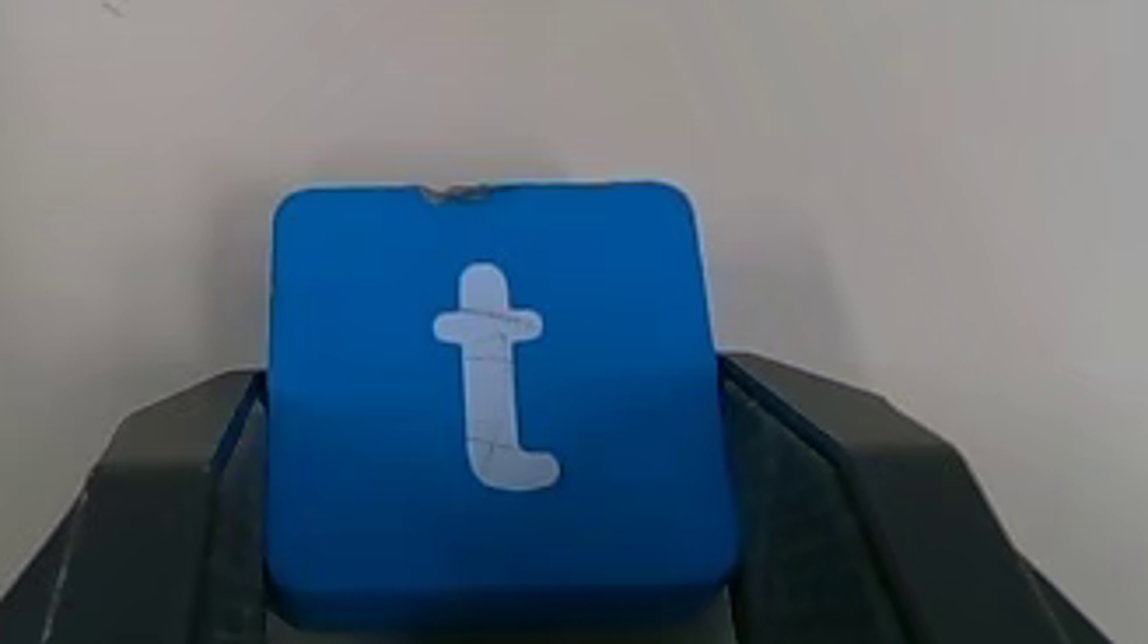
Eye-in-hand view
What's the minimum gripper opening that fits around the blue block?
Options: 4.7 cm | 7.1 cm | 3.0 cm
Answer: 3.0 cm
Looking at this photo, what's the depth of the blue block?
Options: 2.8 cm | 9.2 cm | 5.1 cm | 16.8 cm
Answer: 9.2 cm
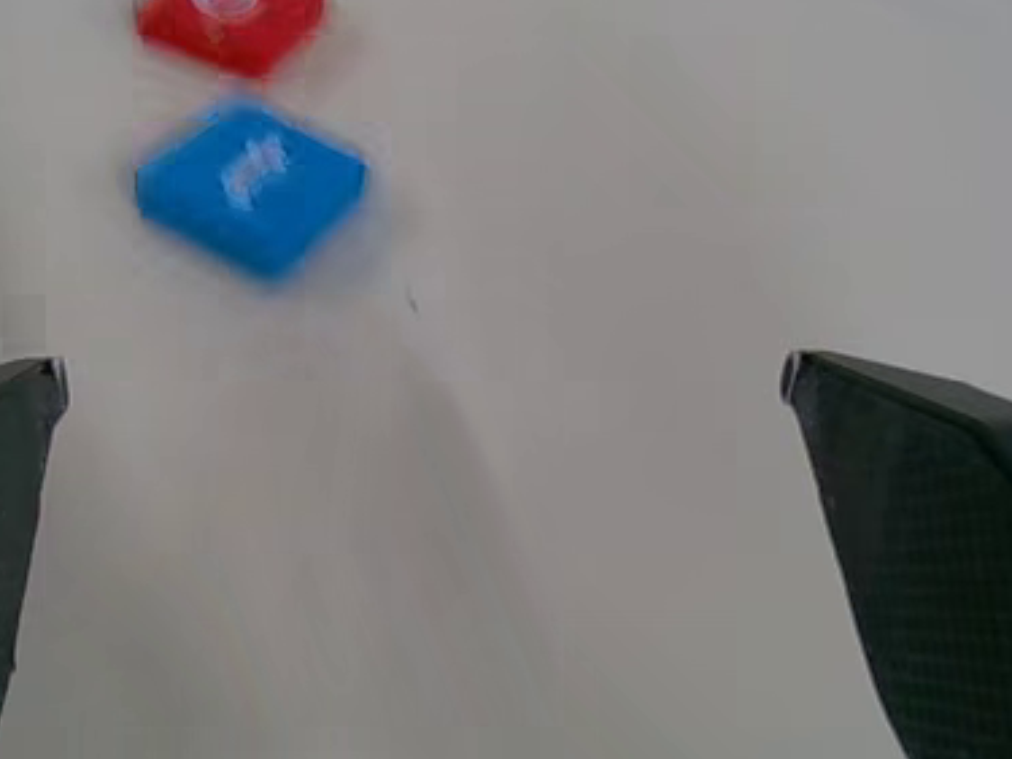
Looking at this photo, what's the depth of the blue block?
Options: 10.4 cm | 19.5 cm
Answer: 19.5 cm
